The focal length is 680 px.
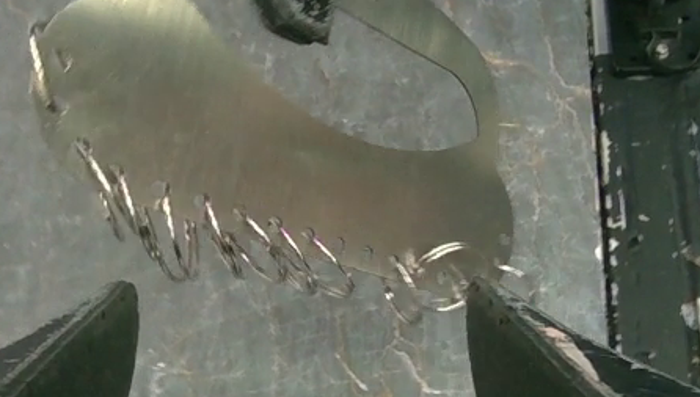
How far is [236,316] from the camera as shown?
48.8 centimetres

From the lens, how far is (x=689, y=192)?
468 millimetres

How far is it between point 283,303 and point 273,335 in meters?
0.024

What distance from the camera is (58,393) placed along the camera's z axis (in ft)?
0.328

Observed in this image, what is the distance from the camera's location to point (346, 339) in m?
0.462

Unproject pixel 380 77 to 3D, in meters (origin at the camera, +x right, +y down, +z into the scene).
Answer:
(0.025, -0.104, 0.590)

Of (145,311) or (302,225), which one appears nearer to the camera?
(302,225)

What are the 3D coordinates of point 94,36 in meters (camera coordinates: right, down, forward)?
(-0.050, -0.032, 0.130)

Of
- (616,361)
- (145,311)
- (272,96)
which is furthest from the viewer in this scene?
(145,311)

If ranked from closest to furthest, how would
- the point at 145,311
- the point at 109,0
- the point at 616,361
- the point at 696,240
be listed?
1. the point at 616,361
2. the point at 109,0
3. the point at 696,240
4. the point at 145,311

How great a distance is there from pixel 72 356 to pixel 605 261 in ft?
1.350

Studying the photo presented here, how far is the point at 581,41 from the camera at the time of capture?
564 mm

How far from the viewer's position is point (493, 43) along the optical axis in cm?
58.5

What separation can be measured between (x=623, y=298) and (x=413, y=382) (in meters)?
0.143

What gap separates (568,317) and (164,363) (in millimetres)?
279

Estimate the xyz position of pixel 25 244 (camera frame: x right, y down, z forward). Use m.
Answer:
(-0.282, 0.040, 0.570)

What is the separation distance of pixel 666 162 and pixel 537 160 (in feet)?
0.281

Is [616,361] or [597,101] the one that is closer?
[616,361]

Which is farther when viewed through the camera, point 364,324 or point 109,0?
point 364,324

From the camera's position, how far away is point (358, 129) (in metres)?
0.563

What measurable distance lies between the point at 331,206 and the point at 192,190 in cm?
3.7

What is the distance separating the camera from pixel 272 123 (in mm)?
155

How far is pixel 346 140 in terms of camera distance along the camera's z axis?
0.168 m
